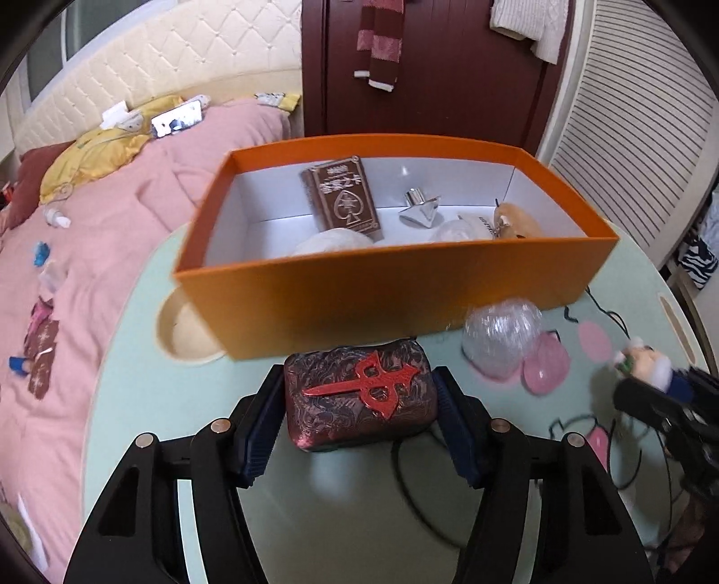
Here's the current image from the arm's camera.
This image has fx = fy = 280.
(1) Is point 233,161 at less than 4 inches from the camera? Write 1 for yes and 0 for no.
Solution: 0
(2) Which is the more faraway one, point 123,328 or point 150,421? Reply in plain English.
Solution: In terms of distance to the camera, between point 123,328 and point 150,421 the larger belongs to point 123,328.
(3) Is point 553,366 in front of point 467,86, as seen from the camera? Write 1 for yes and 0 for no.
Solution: 1
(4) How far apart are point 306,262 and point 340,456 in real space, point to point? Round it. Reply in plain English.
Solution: distance from point 306,262 to point 340,456 is roughly 3 inches
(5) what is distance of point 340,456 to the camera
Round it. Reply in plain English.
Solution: The camera is separated from point 340,456 by 4 inches.
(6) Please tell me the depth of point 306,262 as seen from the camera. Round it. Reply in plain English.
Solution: From the lens, point 306,262 is about 4 inches away.
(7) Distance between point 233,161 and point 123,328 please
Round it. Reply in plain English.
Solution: The Euclidean distance from point 233,161 to point 123,328 measures 6 inches.
